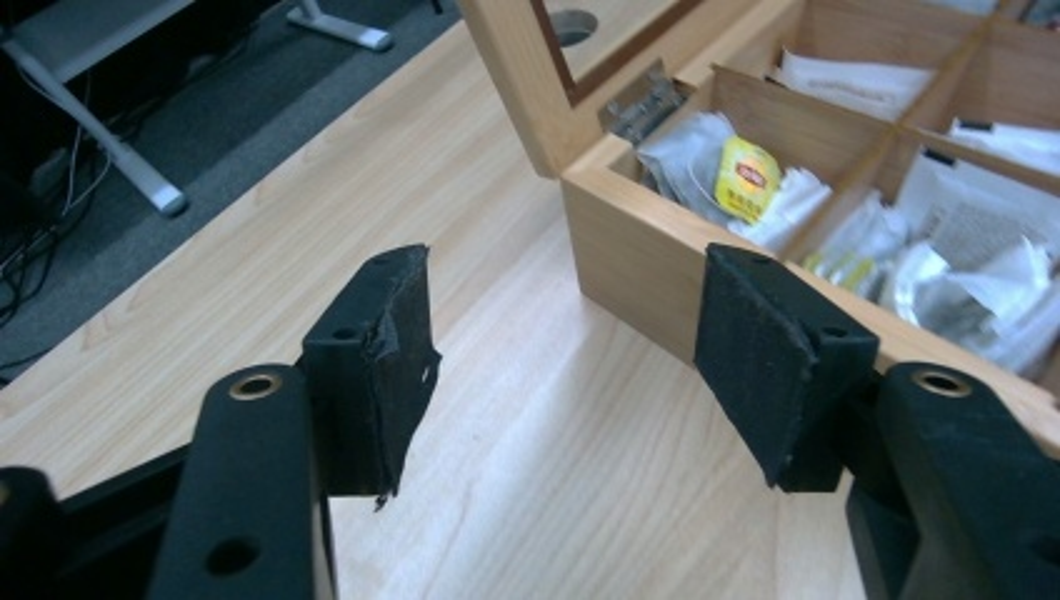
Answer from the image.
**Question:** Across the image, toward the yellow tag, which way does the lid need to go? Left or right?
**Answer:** right

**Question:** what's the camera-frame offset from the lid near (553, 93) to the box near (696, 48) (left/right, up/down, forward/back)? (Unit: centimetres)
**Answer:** right by 6.0, up by 3.2, forward by 3.4

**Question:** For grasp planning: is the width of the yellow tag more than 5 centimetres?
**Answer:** nope

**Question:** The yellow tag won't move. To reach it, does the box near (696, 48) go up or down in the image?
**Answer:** down

